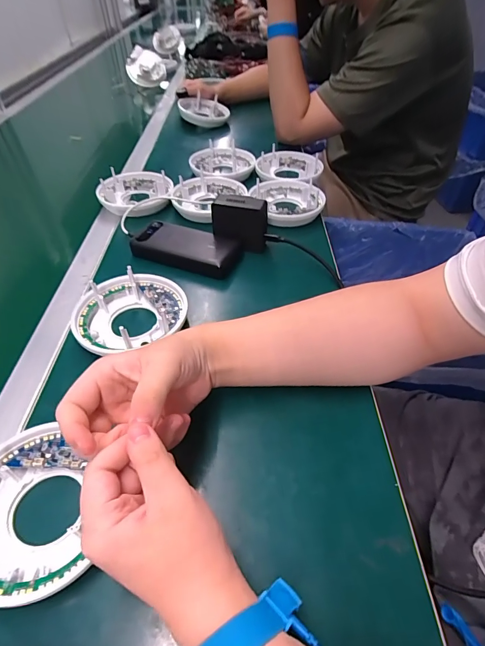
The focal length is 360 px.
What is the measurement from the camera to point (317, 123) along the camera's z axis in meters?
0.760

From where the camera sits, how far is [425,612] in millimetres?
251

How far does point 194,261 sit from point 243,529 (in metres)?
0.335

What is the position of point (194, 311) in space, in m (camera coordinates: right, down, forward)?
(-0.061, -0.014, 0.462)

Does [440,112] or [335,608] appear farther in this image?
[440,112]

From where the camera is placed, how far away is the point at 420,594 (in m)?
0.260

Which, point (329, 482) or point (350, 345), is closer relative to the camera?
point (329, 482)

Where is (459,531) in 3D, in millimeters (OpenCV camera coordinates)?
(239, 229, 394)

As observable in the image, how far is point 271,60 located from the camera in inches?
27.52

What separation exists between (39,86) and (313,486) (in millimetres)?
1728

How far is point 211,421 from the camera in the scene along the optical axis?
1.178 ft

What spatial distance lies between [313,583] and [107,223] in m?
0.587

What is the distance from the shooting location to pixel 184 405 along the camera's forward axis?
1.087ft

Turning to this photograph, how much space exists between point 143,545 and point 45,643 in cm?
12.2

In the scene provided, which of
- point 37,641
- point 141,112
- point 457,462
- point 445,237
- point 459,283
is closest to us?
point 37,641

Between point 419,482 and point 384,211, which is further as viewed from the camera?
point 384,211

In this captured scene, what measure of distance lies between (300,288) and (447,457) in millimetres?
282

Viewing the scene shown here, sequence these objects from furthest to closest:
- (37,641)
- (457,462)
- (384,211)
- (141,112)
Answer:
(141,112) → (384,211) → (457,462) → (37,641)

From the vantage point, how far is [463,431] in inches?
17.90

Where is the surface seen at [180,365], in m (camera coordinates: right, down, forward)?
(-0.048, 0.033, 0.281)

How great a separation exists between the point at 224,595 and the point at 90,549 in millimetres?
83

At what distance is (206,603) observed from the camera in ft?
0.673

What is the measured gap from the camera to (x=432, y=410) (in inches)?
19.47
